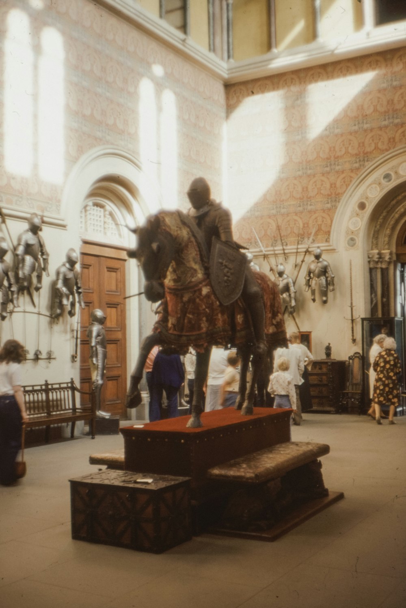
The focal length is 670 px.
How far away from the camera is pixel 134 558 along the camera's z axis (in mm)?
4371

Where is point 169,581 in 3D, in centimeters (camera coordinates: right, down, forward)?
(-20, 164, 395)

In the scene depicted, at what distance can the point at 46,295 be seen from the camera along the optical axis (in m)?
10.8

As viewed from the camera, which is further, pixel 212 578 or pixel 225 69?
pixel 225 69

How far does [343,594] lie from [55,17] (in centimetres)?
1054

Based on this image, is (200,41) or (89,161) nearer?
(89,161)

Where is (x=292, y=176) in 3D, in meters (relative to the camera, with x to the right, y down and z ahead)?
(2.06, -2.91, 15.34)

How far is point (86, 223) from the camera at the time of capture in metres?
12.7

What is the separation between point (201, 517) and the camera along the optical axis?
502 centimetres

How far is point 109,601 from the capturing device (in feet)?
12.0

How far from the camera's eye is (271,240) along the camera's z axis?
15500 millimetres

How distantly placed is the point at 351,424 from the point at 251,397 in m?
6.05

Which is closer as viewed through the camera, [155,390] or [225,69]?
[155,390]

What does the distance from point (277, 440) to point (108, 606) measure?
10.0 feet

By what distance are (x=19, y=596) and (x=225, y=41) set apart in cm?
1474

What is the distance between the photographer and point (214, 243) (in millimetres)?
5383

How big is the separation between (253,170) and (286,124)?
4.18 feet

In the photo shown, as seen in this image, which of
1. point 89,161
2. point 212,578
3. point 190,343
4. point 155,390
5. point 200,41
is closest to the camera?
point 212,578

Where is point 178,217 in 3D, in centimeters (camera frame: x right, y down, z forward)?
(-19, -67, 517)

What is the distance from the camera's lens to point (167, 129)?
46.4 feet

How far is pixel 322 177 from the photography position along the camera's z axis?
1499cm

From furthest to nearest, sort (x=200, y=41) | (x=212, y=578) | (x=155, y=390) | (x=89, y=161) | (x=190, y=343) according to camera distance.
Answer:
(x=200, y=41) > (x=89, y=161) > (x=155, y=390) > (x=190, y=343) > (x=212, y=578)

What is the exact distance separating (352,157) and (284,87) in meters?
2.45
